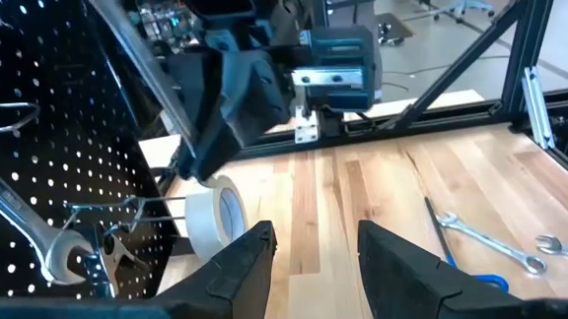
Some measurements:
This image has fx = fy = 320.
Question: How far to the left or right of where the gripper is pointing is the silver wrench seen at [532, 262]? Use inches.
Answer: Best guess: 11.3 inches to the right.

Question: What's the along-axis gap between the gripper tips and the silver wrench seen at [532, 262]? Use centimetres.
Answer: Approx. 23.5 centimetres.

